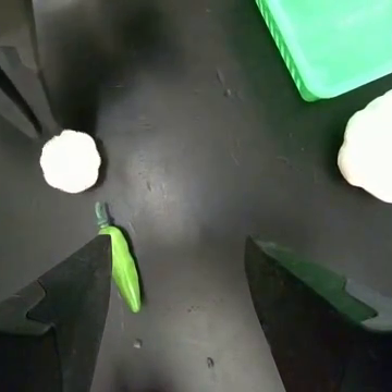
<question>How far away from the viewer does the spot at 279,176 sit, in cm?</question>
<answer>21.5 centimeters</answer>
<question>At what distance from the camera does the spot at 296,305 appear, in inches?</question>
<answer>3.2 inches</answer>
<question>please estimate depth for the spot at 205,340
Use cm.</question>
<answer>21.2 centimeters</answer>
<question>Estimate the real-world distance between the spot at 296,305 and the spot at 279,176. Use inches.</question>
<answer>5.6 inches</answer>
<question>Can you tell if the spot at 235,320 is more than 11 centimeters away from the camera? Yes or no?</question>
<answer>yes</answer>
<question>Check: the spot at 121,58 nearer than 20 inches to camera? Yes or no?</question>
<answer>yes</answer>
